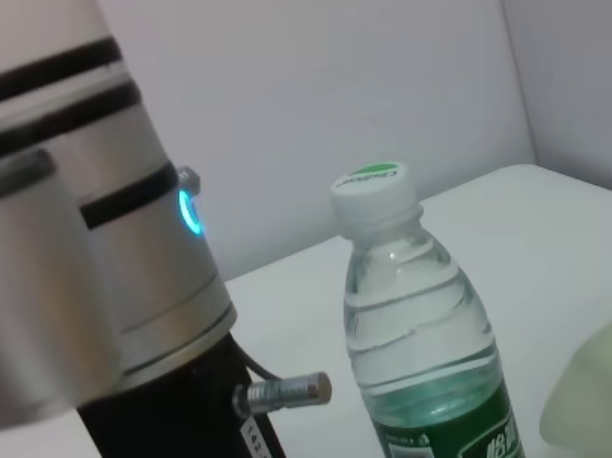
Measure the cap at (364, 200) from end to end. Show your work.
Real span ≈ 3.0 cm
Opposite edges: (335, 211), (412, 185)
Span in pixels = √((412 − 335)² + (211 − 185)²) = 81 px
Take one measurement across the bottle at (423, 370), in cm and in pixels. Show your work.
Real span ≈ 5.8 cm
Opposite edges: (359, 387), (496, 351)
Span in pixels = √((496 − 359)² + (387 − 351)²) = 142 px
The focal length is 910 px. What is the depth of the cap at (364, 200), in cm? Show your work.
Distance = focal length × real span ÷ span in pixels = 910 × 3.0 ÷ 81 = 33.7 cm
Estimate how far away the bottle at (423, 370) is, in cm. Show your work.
Distance = focal length × real span ÷ span in pixels = 910 × 5.8 ÷ 142 = 37.2 cm
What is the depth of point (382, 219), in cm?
33.7
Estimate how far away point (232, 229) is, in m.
0.821
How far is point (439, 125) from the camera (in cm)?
86.5
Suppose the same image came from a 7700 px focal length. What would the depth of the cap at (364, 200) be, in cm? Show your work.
Distance = focal length × real span ÷ span in pixels = 7700 × 3.0 ÷ 81 = 285.2 cm
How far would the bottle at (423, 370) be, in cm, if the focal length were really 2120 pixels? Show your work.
Distance = focal length × real span ÷ span in pixels = 2120 × 5.8 ÷ 142 = 86.6 cm
